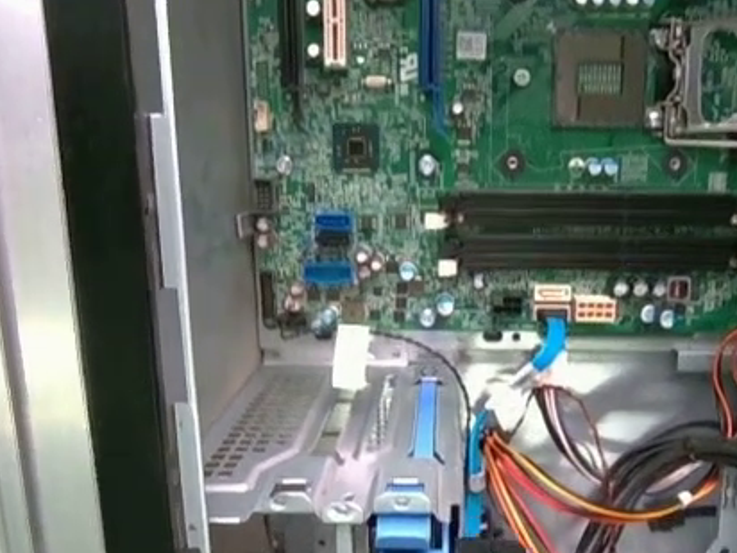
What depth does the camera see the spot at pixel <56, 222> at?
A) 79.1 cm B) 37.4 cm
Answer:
B
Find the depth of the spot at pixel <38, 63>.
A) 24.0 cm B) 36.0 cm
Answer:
B
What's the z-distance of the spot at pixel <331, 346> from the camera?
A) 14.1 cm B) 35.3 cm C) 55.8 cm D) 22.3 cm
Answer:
B
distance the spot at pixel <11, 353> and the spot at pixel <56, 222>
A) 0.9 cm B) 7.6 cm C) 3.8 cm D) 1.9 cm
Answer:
B
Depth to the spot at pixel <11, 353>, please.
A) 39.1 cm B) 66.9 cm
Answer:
A
